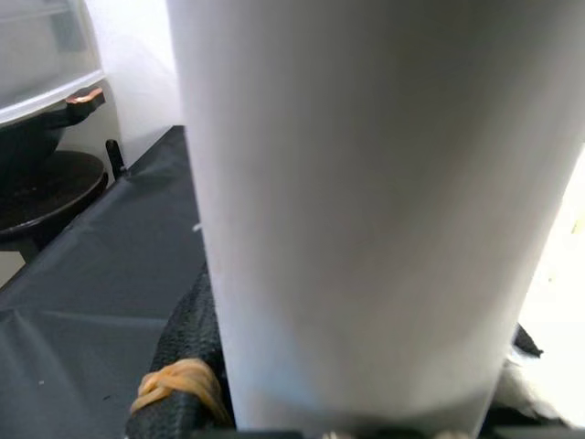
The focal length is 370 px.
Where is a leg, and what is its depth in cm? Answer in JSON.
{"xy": [366, 210], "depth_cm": 4.6}
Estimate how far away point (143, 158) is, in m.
0.537
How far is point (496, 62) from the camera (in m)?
0.039
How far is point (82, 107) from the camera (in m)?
0.547
